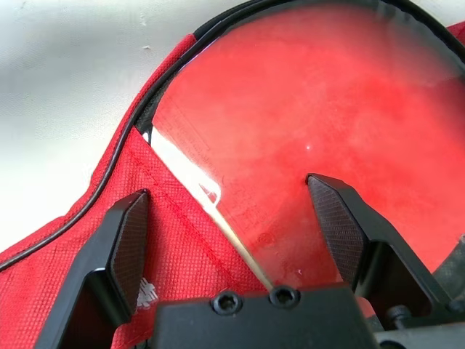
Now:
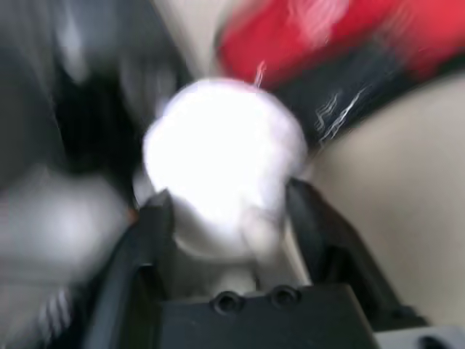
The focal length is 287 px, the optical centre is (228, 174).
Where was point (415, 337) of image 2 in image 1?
on the gripper
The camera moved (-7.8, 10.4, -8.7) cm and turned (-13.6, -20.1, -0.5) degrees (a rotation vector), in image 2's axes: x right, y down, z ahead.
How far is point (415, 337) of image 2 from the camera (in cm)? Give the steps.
Same point in image 1: it moves with the camera, so can't triangulate
Estimated depth: about 6.0 cm
